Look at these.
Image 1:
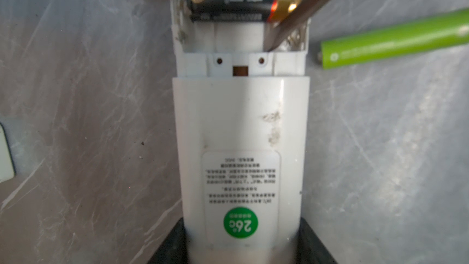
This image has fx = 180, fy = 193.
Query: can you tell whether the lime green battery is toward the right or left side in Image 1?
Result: right
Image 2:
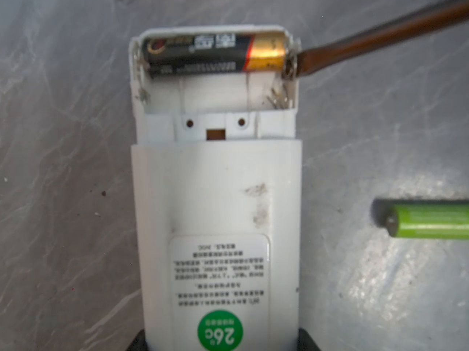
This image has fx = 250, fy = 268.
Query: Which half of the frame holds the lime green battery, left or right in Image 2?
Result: right
